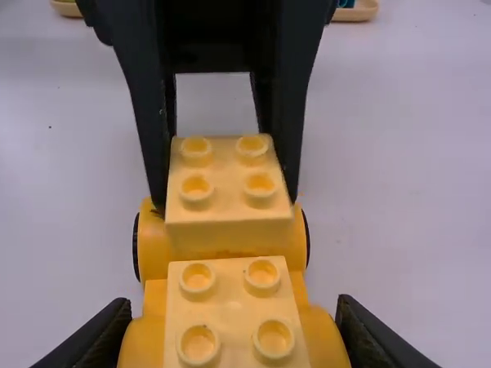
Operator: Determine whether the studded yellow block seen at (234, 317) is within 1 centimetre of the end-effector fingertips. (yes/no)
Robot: no
